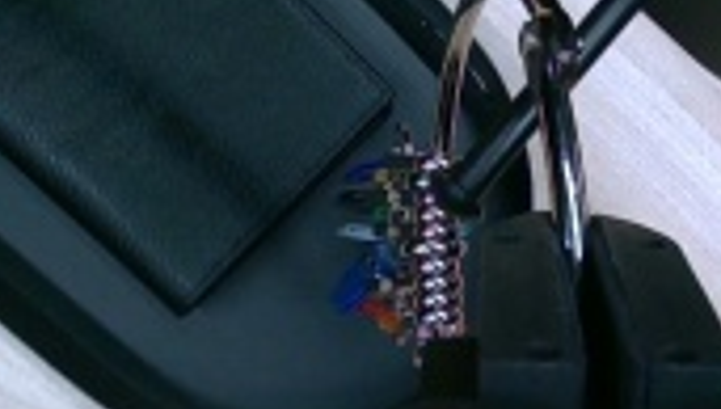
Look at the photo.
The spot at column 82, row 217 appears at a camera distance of 0.30 metres.
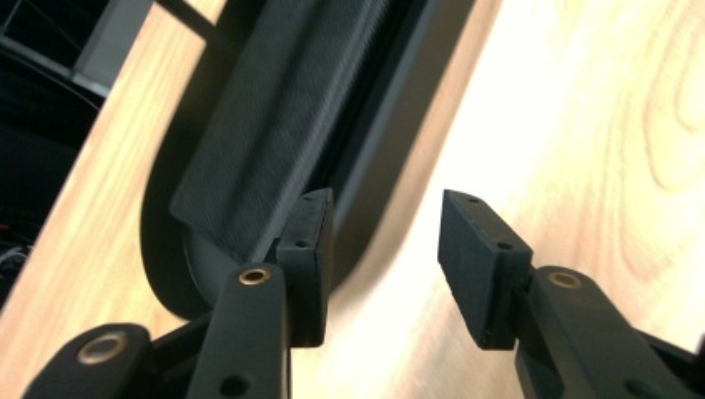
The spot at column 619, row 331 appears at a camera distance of 0.05 metres.
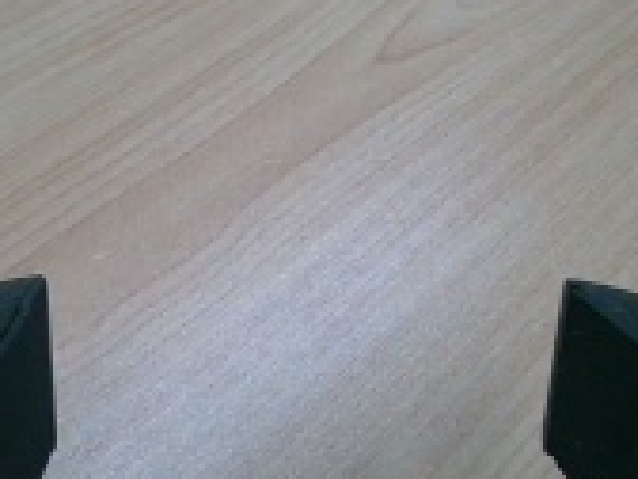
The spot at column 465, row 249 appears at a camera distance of 0.16 metres.
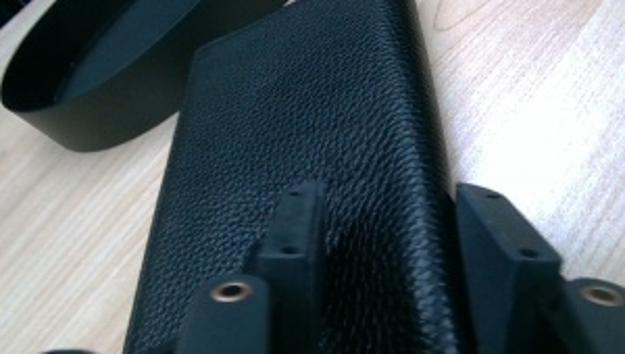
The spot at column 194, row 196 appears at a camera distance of 0.14 metres.
